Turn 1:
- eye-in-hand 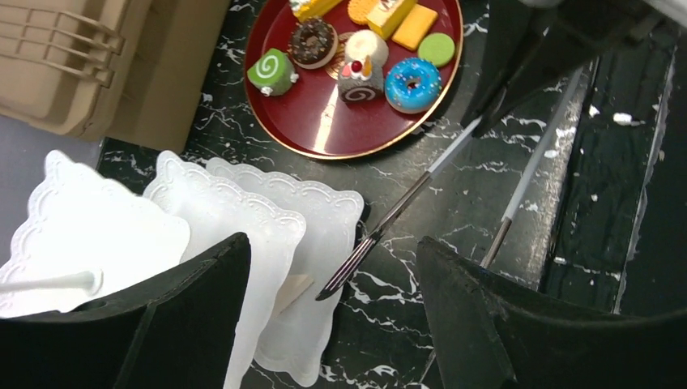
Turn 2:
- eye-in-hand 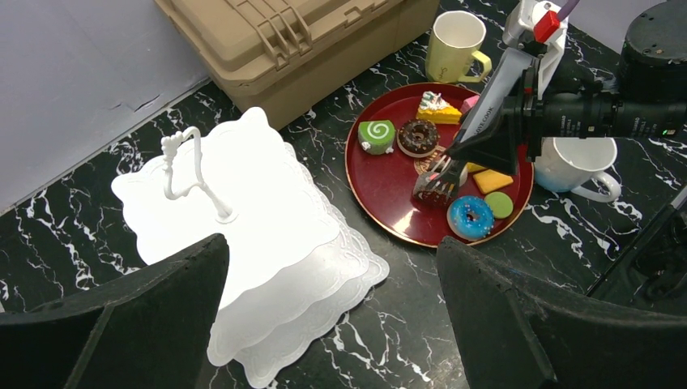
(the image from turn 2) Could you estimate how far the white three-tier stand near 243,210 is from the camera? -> ~0.298 m
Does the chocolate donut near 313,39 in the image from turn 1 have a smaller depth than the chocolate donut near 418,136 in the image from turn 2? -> Yes
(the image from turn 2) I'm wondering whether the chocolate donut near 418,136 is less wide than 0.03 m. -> No
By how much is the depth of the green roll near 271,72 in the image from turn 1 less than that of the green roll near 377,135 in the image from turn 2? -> 0.096 m
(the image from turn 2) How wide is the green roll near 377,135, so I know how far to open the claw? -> ~0.059 m
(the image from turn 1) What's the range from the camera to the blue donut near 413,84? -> ~0.438 m
